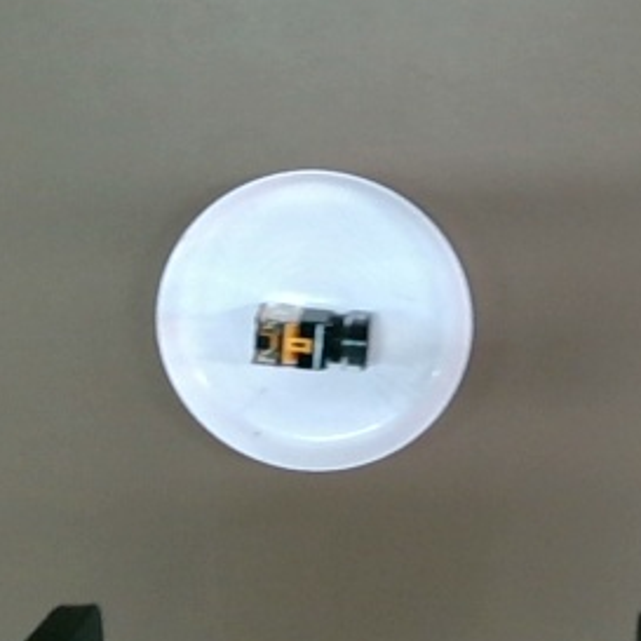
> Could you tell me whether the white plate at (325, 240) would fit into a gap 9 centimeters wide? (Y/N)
N
